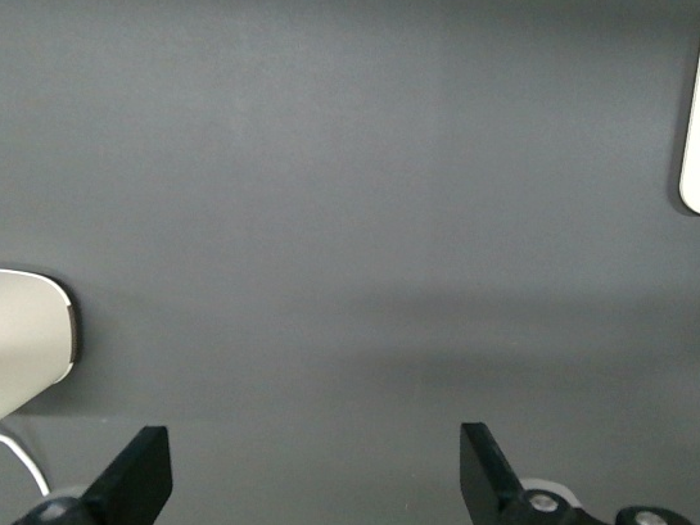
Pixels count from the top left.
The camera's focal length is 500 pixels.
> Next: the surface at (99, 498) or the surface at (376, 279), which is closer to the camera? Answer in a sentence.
Between the surface at (99, 498) and the surface at (376, 279), the one more in the foreground is the surface at (99, 498).
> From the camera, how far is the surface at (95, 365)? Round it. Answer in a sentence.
The z-distance from the camera to the surface at (95, 365) is 23 in.
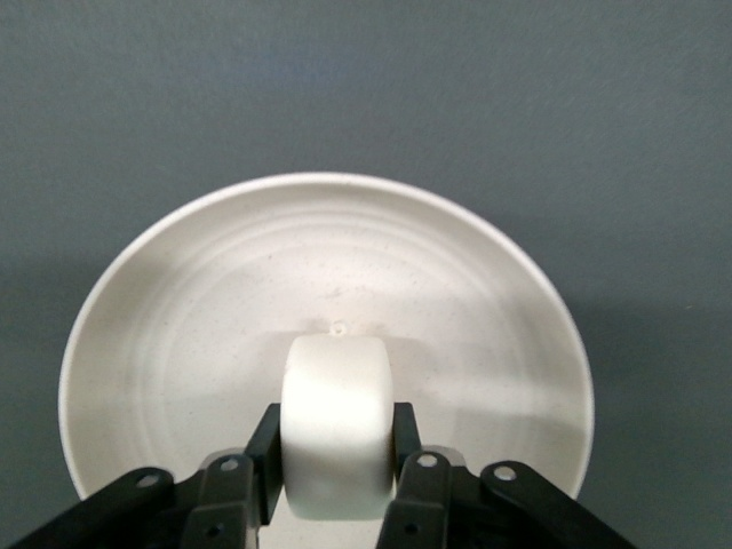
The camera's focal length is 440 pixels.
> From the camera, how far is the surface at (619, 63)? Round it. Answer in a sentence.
The z-distance from the camera to the surface at (619, 63) is 6 in.
